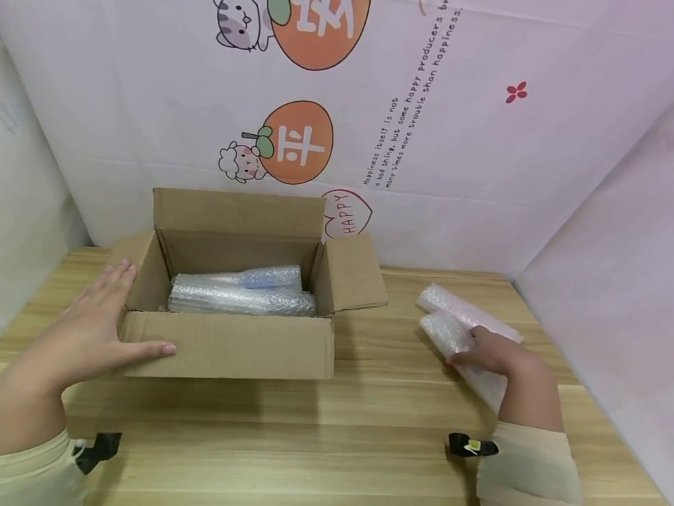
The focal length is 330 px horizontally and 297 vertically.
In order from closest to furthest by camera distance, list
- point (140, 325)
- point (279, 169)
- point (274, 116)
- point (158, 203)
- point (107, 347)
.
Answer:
point (107, 347), point (140, 325), point (158, 203), point (274, 116), point (279, 169)

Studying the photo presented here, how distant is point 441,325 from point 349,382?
0.208m

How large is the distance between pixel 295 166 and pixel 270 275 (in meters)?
0.223

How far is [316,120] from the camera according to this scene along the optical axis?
539mm

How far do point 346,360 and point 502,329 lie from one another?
0.308 metres

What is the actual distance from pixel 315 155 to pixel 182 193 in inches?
9.44

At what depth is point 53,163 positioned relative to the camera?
536 mm

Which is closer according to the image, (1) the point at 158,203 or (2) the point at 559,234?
(1) the point at 158,203

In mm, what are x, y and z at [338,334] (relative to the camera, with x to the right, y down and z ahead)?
(2, 170, 635)

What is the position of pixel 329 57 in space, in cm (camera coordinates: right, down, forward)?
(-1.1, -30.5, 46.9)

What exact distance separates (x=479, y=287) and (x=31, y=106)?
988mm

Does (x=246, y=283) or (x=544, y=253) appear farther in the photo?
(x=544, y=253)

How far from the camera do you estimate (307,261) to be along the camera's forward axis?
22.66 inches

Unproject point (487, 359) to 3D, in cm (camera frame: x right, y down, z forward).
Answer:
(21.3, 16.9, 51.2)

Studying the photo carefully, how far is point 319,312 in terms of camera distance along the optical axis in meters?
0.531

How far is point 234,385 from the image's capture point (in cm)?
50.7

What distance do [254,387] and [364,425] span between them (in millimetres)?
177

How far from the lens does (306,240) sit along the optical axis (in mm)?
545

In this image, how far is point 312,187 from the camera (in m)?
0.630

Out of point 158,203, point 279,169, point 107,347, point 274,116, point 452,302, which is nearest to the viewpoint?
point 107,347

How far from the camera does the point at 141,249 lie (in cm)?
44.7

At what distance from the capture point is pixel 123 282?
15.11 inches

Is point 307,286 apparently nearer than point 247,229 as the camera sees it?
No
